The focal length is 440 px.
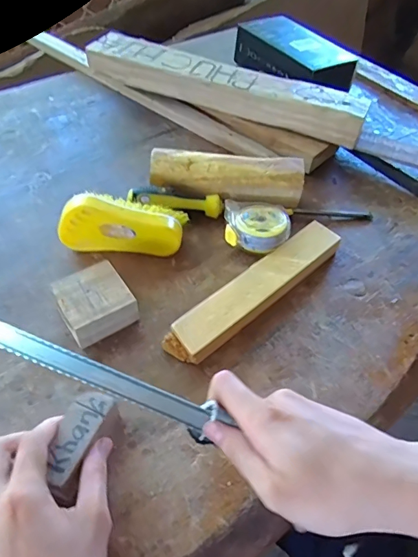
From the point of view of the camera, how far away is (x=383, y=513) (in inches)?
9.65

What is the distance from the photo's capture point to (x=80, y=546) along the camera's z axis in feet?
0.85

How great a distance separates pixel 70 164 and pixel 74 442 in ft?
1.22

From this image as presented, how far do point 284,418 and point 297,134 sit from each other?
1.402 ft

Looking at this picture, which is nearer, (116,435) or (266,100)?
(116,435)

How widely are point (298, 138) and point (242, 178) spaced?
4.93 inches

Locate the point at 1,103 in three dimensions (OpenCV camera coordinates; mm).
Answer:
(-296, -251, 630)

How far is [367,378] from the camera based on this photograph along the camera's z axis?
393mm

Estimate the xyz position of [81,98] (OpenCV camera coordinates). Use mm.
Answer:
(-190, -270, 659)

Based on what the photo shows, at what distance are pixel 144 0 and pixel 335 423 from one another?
3.572ft

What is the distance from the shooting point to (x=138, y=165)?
569 millimetres

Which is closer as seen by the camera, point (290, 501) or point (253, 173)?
point (290, 501)

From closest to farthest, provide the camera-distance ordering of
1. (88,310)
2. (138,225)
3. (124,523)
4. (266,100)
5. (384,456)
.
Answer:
(384,456), (124,523), (88,310), (138,225), (266,100)

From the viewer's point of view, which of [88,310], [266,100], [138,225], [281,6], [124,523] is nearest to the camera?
[124,523]

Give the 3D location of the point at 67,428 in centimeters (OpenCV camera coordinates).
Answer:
(-10.3, 11.0, 32.1)

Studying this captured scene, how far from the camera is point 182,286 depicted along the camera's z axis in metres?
0.45

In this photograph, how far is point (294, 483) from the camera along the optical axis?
10.01 inches

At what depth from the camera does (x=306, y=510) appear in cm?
25.4

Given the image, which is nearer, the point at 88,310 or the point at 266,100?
the point at 88,310

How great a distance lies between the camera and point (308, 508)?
25.3 centimetres

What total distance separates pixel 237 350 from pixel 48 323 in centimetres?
17.6

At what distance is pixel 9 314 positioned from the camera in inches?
16.25

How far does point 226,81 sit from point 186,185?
190 mm
